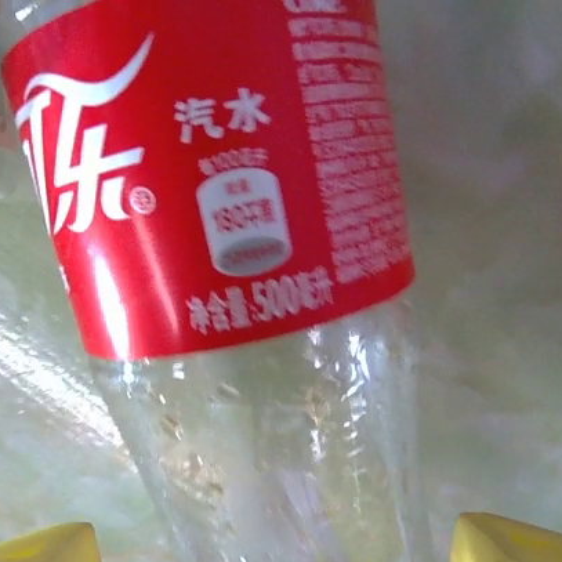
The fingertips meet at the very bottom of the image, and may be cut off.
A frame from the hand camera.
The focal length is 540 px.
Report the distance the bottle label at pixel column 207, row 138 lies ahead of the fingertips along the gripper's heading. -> 0.5 cm
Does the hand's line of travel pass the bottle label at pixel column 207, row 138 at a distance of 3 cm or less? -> nope
